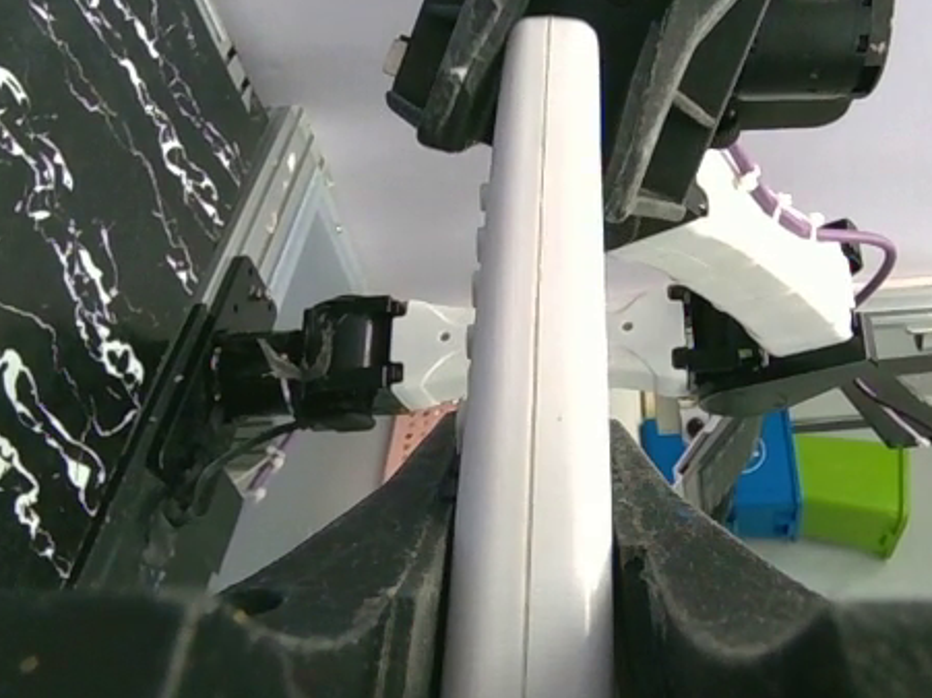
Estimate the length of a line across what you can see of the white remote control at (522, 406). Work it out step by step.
Real size ≈ 1.6 cm
Edges: (466, 406), (608, 406)
Apparent size = 608 - 466 = 142 px
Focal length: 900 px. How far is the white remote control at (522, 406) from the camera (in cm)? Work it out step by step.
Distance from the camera = focal length * real size / apparent size = 900 * 1.6 / 142 = 10.1 cm
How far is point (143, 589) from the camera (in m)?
0.544
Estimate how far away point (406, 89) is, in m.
0.208
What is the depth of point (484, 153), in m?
0.847
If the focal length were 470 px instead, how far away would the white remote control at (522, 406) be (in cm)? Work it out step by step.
Distance from the camera = focal length * real size / apparent size = 470 * 1.6 / 142 = 5.3 cm
